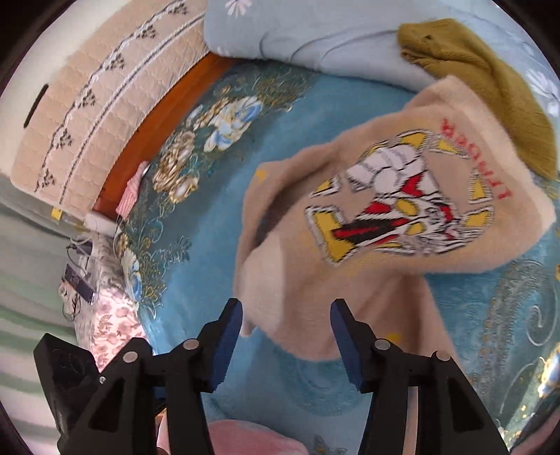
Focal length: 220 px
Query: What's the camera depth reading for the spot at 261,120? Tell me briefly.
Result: That's 0.448 metres.
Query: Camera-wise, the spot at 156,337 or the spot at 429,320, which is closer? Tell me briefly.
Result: Looks like the spot at 429,320.
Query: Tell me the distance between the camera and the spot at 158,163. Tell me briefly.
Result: I'd say 0.645 metres.
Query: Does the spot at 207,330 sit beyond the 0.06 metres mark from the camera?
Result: Yes
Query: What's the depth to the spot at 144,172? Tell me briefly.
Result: The camera is 0.668 metres from the spot at 144,172.
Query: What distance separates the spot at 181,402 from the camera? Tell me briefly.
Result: The spot at 181,402 sits about 0.049 metres away.
